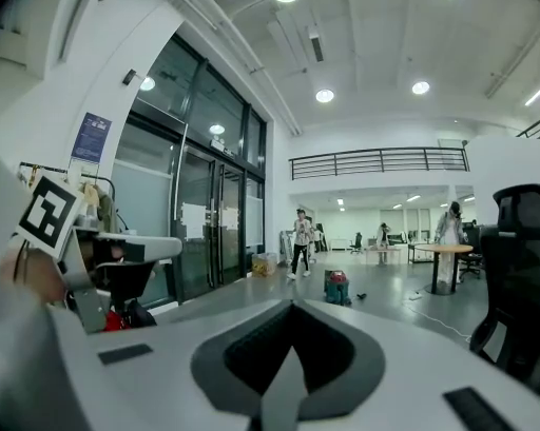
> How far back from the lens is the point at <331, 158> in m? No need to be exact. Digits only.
5.1
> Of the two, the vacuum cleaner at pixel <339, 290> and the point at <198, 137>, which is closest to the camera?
vacuum cleaner at pixel <339, 290>
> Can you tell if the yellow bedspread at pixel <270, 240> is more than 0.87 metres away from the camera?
yellow bedspread not visible
